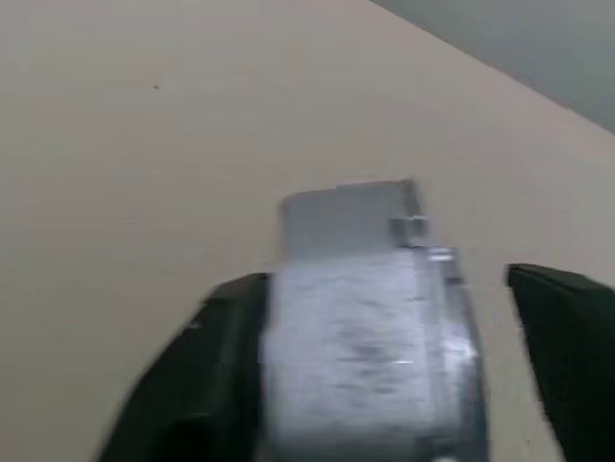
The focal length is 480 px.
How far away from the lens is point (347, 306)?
0.083 meters

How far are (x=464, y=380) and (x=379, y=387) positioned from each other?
0.045 feet

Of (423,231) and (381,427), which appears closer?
(381,427)

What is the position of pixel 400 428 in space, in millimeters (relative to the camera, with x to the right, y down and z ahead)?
(14, 30, 71)

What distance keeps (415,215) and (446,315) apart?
28 millimetres

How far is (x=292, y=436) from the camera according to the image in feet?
0.241

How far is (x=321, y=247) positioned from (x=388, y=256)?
0.043 feet

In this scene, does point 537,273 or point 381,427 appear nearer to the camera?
point 381,427

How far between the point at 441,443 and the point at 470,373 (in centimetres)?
1.2

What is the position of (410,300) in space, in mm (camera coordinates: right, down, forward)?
(18, 12, 83)

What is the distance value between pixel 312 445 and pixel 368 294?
26mm

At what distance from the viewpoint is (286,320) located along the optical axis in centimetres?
8.3

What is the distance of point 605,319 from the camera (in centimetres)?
7.1

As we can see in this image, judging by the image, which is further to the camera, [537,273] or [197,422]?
[537,273]

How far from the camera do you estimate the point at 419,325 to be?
7.9 centimetres

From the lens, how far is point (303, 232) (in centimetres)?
9.7

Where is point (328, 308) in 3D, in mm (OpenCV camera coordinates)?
(4, 13, 83)

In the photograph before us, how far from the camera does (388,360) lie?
7.6 centimetres

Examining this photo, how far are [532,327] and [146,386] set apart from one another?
0.235 ft

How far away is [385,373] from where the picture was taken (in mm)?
75

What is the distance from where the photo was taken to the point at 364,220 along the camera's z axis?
99mm
